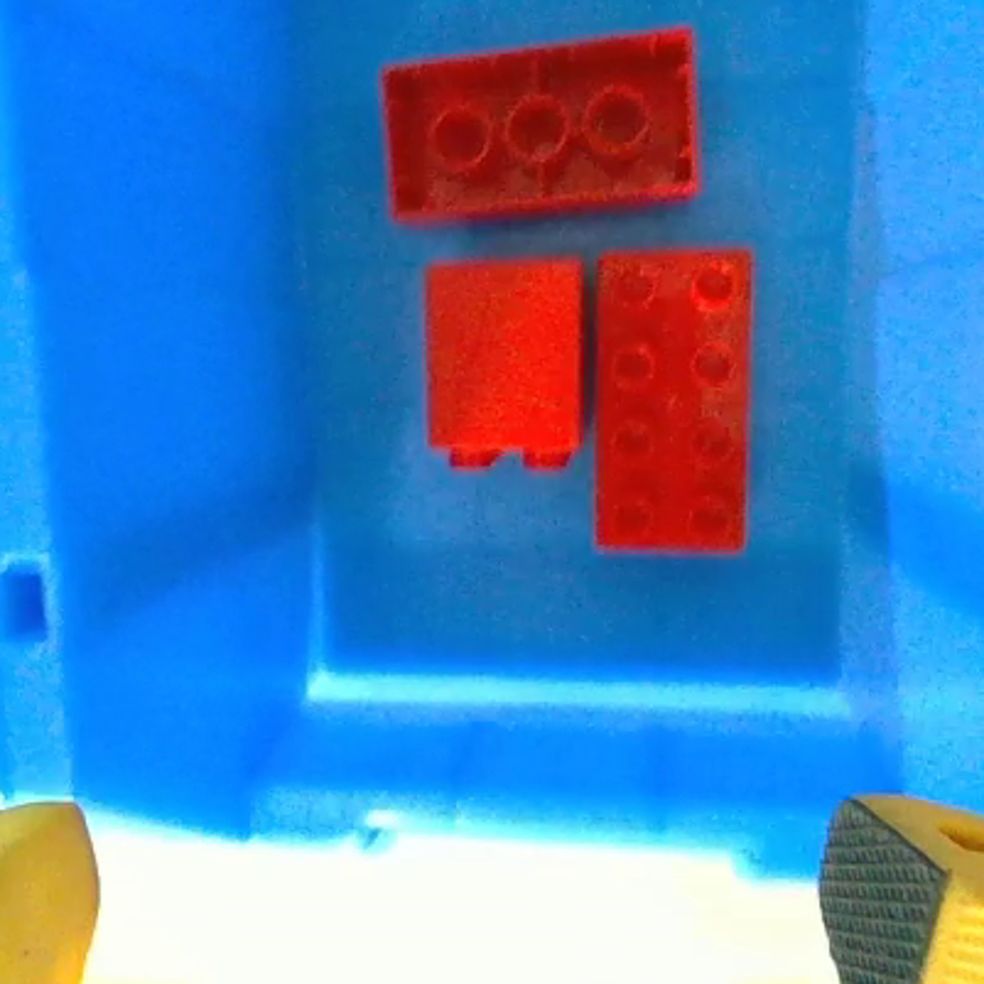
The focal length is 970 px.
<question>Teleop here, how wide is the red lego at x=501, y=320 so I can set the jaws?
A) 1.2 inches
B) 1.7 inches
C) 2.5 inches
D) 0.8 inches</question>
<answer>A) 1.2 inches</answer>
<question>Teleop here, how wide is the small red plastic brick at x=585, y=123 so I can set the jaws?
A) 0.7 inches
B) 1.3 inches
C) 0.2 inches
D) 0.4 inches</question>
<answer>B) 1.3 inches</answer>
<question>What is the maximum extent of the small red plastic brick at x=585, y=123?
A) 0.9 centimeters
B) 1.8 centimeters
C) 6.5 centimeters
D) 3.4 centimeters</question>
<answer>C) 6.5 centimeters</answer>
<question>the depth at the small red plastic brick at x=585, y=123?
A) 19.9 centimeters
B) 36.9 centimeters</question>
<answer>A) 19.9 centimeters</answer>
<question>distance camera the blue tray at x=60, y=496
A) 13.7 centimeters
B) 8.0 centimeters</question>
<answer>A) 13.7 centimeters</answer>
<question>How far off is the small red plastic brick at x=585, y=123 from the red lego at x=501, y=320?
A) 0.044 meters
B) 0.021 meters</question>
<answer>A) 0.044 meters</answer>
